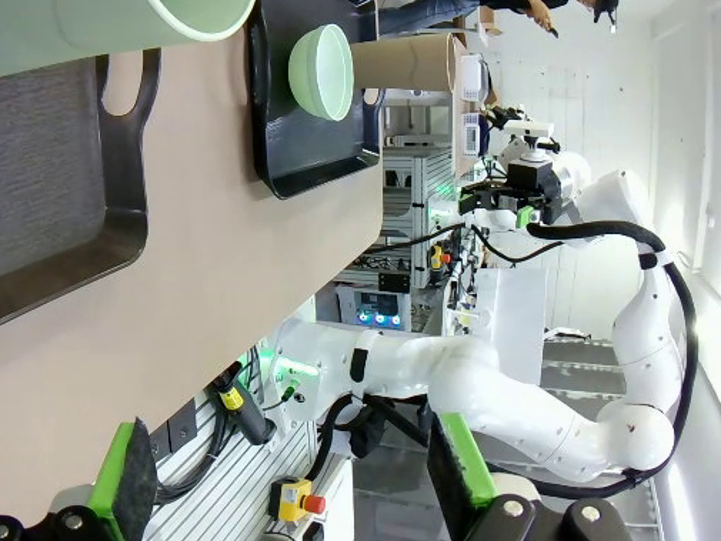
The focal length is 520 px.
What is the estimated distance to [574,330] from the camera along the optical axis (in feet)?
16.16

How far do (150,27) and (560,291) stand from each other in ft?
16.89

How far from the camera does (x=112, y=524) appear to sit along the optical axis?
3.66 inches

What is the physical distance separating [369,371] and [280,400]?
0.16 m

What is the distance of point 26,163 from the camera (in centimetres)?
25.9

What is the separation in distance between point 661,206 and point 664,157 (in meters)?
0.44

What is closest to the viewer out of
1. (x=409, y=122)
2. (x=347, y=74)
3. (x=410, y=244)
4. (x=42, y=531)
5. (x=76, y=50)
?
(x=42, y=531)

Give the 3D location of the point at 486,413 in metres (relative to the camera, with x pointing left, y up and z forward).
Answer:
(-0.201, -0.226, 0.790)

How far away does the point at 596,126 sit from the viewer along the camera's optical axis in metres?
4.53

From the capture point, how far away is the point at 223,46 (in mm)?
451

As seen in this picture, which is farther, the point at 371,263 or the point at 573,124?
the point at 573,124

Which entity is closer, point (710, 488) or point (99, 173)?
point (99, 173)

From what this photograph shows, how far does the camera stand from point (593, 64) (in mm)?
4372

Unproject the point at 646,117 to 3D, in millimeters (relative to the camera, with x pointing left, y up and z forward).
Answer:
(-2740, 1458, 4300)

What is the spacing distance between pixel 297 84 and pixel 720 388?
330.0cm

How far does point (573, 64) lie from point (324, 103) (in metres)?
4.78

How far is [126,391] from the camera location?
1.208 feet

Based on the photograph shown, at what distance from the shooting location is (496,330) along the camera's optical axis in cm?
260.4

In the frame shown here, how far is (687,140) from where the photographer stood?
3.48 m

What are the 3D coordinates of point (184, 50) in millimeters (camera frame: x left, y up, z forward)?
(148, 188, 397)

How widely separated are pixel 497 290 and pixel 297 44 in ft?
7.44

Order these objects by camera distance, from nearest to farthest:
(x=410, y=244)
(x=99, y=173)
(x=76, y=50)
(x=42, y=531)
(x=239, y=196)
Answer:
(x=42, y=531) < (x=76, y=50) < (x=99, y=173) < (x=239, y=196) < (x=410, y=244)

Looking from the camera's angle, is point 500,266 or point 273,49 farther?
point 500,266
